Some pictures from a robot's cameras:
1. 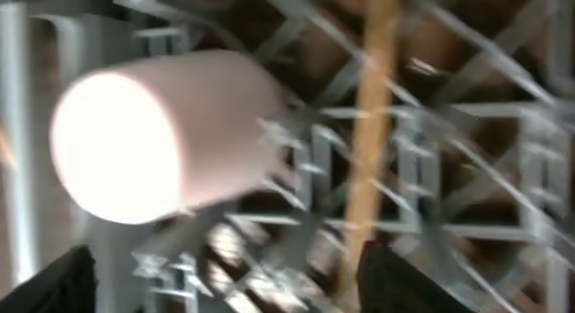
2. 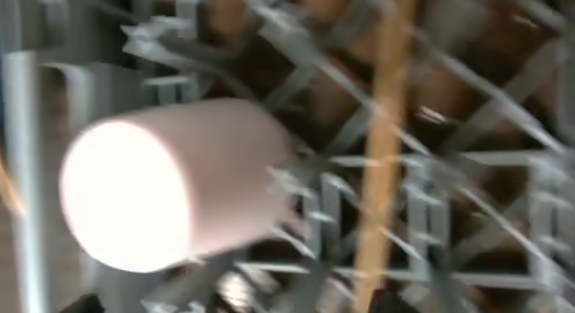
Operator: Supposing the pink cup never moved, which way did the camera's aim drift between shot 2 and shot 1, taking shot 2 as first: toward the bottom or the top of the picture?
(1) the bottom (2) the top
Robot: 1
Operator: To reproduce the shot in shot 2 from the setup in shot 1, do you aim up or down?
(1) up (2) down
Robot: 1
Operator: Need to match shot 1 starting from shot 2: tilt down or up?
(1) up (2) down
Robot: 2
